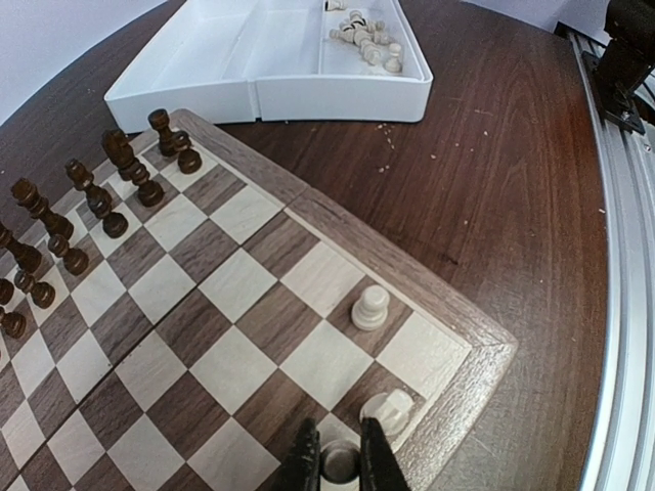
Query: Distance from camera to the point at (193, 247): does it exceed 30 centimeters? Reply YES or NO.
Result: NO
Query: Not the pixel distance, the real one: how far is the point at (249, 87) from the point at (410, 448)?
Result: approx 25.2 centimeters
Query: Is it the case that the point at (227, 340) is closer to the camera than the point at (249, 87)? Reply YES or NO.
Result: YES
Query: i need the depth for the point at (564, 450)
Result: The depth is 14.2 centimeters.
